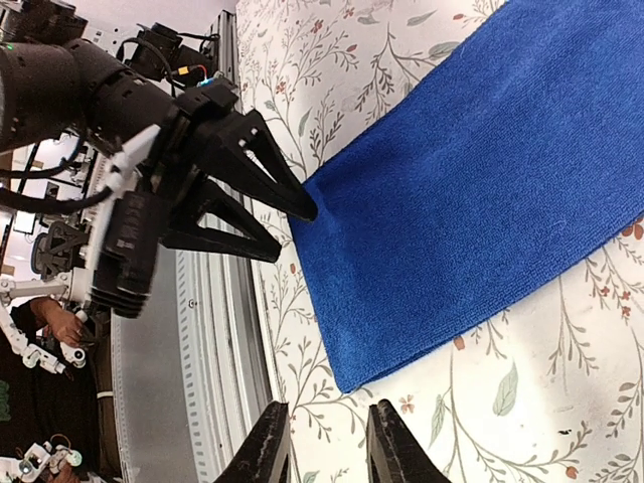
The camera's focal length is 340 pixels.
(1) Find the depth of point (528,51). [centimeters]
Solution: Its depth is about 14.4 centimeters.
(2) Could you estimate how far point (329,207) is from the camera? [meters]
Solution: The camera is 0.226 meters from point (329,207).
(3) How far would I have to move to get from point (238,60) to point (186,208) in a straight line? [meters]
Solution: I'd say 0.337 meters.
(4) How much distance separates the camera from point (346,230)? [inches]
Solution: It's roughly 8.3 inches from the lens.
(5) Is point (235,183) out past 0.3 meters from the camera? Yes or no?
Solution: No
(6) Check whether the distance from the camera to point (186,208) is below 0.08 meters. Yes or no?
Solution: No
